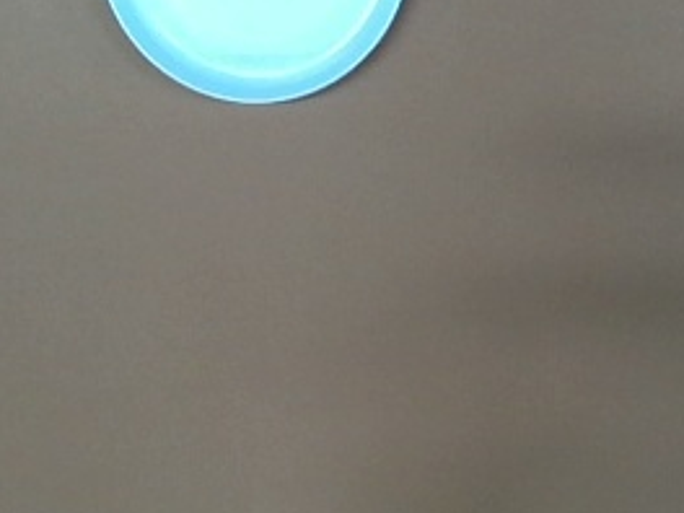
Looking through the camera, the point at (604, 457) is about 67 centimeters away.
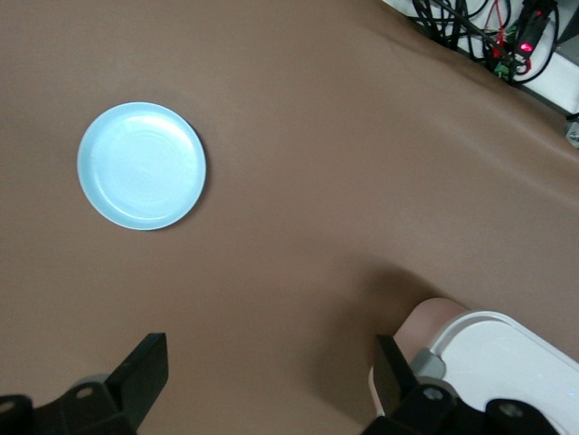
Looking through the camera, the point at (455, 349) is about 41 centimeters away.
